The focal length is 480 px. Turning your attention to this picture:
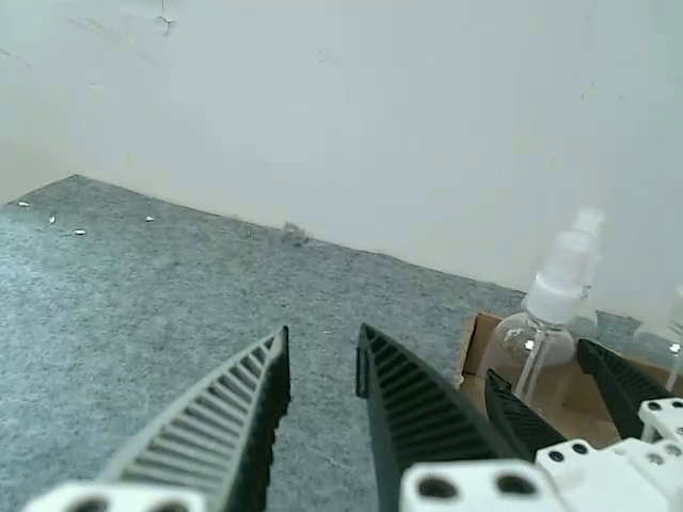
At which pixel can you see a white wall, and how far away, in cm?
(352, 106), 45.1 cm

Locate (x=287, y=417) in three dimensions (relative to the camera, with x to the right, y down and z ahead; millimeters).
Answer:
(-33, 100, 301)

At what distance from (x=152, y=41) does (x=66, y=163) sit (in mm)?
205

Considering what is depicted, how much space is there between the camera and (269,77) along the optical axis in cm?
46.3

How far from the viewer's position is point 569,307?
22.6 cm

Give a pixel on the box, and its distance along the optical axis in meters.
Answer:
(475, 341), 0.340 meters

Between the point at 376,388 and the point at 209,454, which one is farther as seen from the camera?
the point at 376,388

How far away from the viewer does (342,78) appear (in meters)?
0.44

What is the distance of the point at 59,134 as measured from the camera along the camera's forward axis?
0.57m

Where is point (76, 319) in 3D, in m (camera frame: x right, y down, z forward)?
(-0.197, 0.046, 0.361)

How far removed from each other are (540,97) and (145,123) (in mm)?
400

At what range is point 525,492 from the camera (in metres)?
0.07

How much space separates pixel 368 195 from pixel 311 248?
0.266 feet

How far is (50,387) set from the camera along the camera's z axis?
0.30 metres

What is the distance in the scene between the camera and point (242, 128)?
0.49 m

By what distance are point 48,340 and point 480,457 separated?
34.3 centimetres

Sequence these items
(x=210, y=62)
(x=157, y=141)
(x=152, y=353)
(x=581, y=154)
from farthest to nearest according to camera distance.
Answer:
(x=157, y=141) > (x=210, y=62) > (x=581, y=154) > (x=152, y=353)

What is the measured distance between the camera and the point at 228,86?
48.0 cm

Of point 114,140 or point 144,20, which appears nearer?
point 144,20
